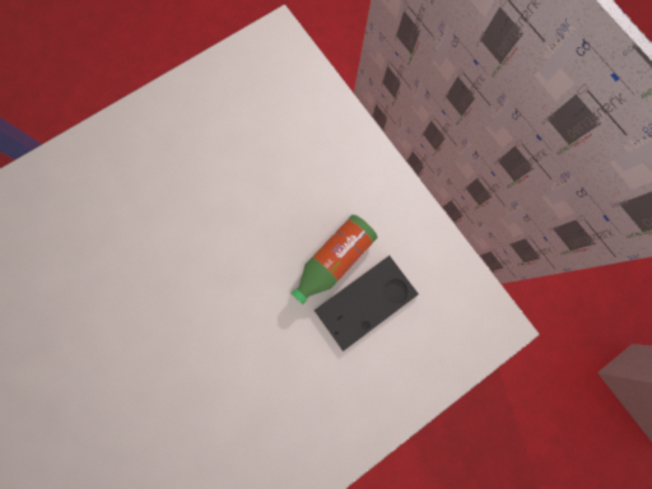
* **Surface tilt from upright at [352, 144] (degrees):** 90 deg
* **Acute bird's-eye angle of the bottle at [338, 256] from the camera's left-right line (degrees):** 47 deg
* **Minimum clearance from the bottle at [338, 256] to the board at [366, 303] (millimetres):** 16 mm
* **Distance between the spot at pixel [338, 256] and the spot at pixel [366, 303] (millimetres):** 111 mm
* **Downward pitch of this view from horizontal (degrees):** 79 deg
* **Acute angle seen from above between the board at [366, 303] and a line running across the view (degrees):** 36 deg
